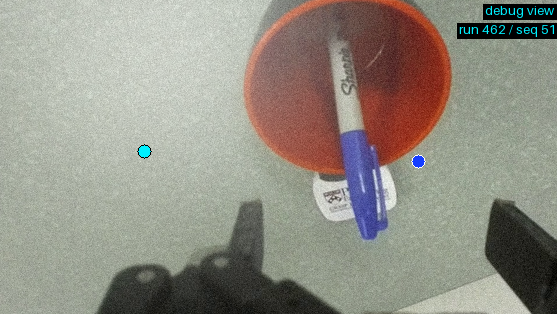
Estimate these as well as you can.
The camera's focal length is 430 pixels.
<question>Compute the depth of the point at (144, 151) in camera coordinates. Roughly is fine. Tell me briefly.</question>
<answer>The depth of the point at (144, 151) is 33 cm.</answer>
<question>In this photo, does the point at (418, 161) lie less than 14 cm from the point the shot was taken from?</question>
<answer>no</answer>
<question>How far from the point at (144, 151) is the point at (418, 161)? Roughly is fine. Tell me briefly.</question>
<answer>The 3D distance between the point at (418, 161) and the point at (144, 151) comes to 21 cm.</answer>
